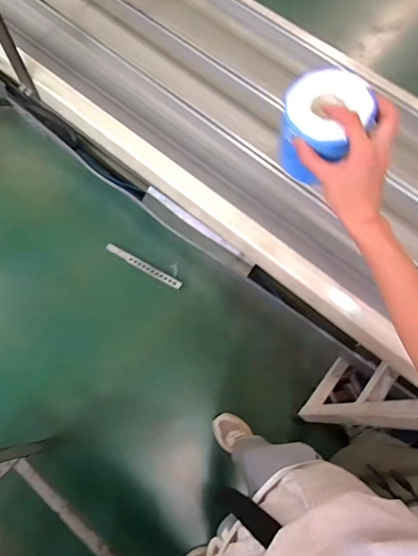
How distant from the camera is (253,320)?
1703 mm

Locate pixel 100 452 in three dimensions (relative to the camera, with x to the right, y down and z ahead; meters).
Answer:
(-0.472, 0.757, 1.626)

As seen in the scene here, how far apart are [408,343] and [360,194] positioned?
0.184 m

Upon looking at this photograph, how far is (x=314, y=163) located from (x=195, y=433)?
5.032 feet

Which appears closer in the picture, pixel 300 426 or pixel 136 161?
pixel 136 161

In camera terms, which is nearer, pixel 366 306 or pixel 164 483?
pixel 366 306

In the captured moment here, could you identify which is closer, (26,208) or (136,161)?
(136,161)

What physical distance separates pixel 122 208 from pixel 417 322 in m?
1.495

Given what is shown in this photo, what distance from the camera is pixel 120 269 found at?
1764mm

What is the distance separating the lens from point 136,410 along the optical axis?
1720 millimetres

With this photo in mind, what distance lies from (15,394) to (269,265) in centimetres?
138.5

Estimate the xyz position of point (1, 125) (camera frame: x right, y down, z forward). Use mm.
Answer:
(-1081, -797, 1955)

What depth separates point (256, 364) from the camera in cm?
170.1

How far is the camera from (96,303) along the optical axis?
1.768 m

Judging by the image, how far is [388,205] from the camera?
31.61 inches

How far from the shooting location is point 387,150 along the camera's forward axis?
0.441 meters

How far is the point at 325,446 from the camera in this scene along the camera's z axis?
4.987 ft

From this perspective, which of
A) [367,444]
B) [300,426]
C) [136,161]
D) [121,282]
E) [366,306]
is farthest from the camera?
[121,282]

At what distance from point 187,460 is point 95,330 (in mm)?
724

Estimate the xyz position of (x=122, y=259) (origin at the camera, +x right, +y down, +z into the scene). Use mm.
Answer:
(-398, -84, 1724)

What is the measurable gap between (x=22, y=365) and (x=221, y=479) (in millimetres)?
972

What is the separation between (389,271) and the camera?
1.440 feet

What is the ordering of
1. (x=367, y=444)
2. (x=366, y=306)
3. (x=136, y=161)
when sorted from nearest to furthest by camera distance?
(x=366, y=306), (x=136, y=161), (x=367, y=444)
